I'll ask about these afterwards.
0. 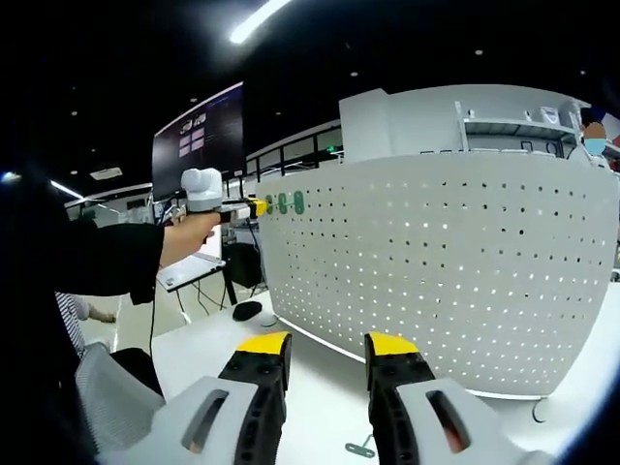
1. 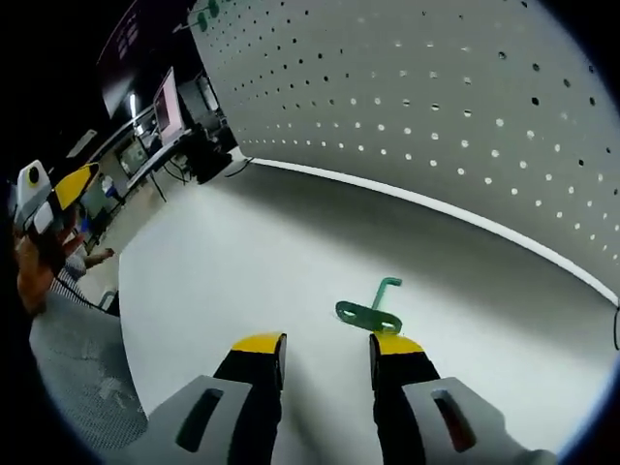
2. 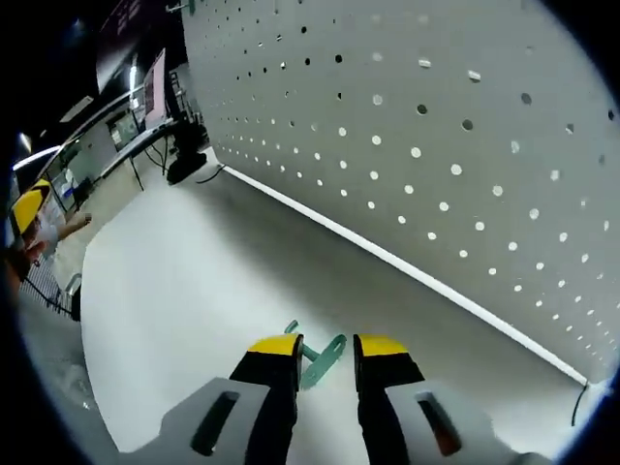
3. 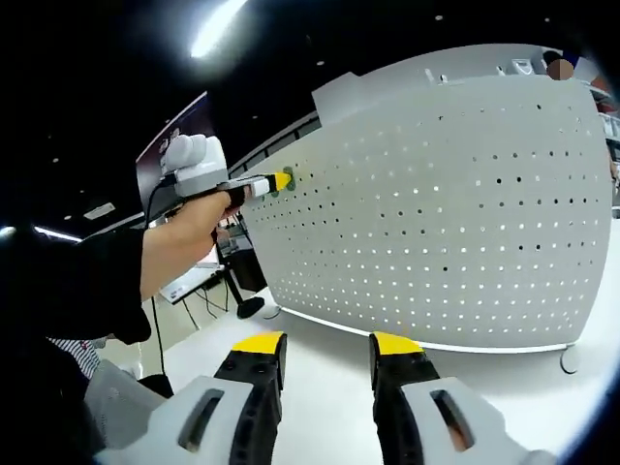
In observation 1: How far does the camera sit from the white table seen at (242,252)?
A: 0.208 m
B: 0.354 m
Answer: A
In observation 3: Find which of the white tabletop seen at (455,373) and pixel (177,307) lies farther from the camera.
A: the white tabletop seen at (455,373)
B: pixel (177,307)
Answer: B
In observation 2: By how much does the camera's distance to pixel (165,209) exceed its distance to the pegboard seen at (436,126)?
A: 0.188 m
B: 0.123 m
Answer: A
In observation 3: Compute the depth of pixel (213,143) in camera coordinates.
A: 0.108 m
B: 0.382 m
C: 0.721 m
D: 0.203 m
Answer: D
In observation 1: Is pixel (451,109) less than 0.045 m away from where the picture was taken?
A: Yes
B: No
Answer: B
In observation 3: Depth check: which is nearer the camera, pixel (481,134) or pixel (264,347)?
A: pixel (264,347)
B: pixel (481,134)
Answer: A
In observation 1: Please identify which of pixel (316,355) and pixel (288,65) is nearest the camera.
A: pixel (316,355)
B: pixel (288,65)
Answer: A
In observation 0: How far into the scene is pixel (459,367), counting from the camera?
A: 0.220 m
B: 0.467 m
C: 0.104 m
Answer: A
